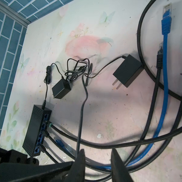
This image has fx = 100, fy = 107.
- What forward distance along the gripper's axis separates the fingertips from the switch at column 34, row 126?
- 0.194 metres.
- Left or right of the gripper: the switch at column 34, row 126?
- Left.
